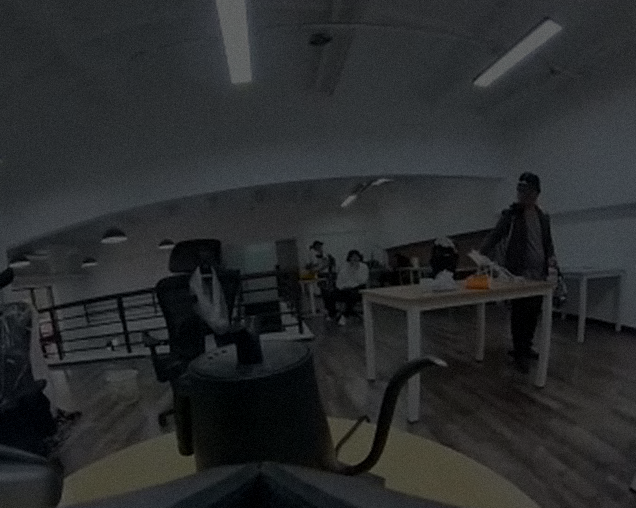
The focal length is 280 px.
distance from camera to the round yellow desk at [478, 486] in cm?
approximately 23 centimeters
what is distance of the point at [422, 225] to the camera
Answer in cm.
approximately 609 centimeters
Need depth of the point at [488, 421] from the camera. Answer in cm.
approximately 140 centimeters
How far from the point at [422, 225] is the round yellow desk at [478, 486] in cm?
approximately 626 centimeters
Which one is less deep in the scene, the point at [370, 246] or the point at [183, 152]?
the point at [183, 152]
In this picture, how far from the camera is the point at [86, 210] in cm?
approximately 317 centimeters
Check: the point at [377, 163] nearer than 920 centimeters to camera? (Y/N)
Y
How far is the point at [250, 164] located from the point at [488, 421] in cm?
approximately 357 centimeters
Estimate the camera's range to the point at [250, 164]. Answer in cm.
approximately 362 centimeters
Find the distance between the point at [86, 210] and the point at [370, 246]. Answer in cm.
approximately 475 centimeters
